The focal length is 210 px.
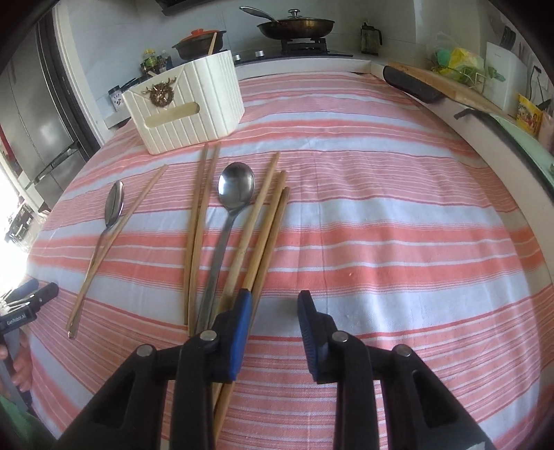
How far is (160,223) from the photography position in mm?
188

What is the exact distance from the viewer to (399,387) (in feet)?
0.147

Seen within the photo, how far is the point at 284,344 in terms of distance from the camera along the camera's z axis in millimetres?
112

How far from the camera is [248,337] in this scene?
0.385 feet

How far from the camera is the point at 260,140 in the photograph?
24.8 cm

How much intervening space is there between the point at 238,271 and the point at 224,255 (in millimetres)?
18

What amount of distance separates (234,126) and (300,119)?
97mm

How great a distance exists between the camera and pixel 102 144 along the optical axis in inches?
23.87

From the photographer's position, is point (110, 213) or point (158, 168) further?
point (158, 168)

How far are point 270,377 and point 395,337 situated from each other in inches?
2.99

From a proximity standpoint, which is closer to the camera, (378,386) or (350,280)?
(378,386)

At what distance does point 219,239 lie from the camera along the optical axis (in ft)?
0.539

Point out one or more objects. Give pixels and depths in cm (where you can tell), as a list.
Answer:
- large metal spoon (236,187): 17.8 cm
- wooden board (446,86)
- clay pot (199,43)
- cream ribbed utensil holder (187,107): 22.9 cm
- smaller spoon (115,203): 20.7 cm
- lidded pan (294,25)

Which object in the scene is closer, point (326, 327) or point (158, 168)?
point (326, 327)

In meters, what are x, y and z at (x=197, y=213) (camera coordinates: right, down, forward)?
(-0.070, -0.024, 0.188)

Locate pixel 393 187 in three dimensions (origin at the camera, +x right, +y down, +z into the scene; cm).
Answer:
(11.0, -4.8, 17.0)

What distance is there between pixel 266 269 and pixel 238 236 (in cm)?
3.8

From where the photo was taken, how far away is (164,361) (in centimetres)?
6.0
